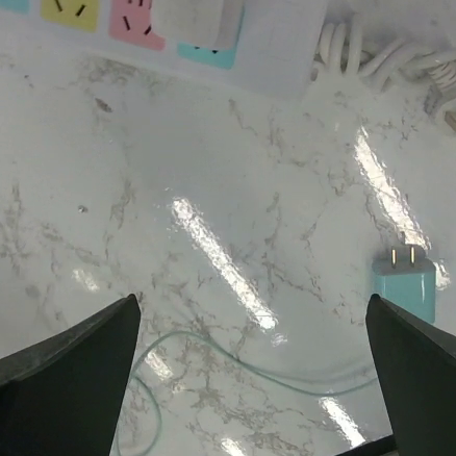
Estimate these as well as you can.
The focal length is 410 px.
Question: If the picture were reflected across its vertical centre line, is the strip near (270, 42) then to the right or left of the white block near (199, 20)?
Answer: Left

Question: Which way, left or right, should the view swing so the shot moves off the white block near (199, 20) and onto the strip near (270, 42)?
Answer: Right

